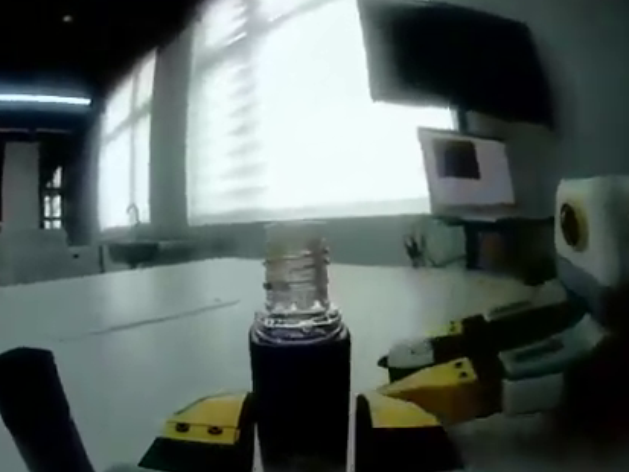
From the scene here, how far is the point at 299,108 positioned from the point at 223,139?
2.015 ft

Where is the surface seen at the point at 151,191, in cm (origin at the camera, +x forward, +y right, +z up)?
(250.6, -138.1, 40.7)

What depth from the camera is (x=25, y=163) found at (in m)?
3.000

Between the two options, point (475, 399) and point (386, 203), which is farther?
point (386, 203)

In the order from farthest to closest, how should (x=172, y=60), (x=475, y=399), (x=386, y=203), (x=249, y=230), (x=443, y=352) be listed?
(x=172, y=60), (x=249, y=230), (x=386, y=203), (x=443, y=352), (x=475, y=399)

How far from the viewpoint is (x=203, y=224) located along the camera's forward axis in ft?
6.742

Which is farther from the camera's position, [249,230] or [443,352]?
[249,230]

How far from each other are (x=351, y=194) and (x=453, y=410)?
4.159ft

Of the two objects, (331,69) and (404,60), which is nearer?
(404,60)

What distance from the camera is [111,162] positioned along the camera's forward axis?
309.8cm

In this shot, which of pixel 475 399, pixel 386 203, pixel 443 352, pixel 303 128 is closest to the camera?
pixel 475 399

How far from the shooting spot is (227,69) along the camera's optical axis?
183.6 cm

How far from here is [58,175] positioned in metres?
3.712

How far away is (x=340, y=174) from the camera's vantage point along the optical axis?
1.394 m

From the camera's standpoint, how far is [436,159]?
842 mm

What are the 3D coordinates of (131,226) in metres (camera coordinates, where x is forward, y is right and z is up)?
(2.763, -1.748, 0.123)

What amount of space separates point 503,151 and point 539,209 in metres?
0.223

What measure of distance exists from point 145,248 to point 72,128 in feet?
9.257

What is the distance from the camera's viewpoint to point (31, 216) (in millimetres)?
3142

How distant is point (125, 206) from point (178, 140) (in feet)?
3.849

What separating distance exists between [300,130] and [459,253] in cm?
93.9

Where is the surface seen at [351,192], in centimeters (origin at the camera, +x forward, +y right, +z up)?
(136.5, 15.6, 18.5)

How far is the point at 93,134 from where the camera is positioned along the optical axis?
345.6 centimetres
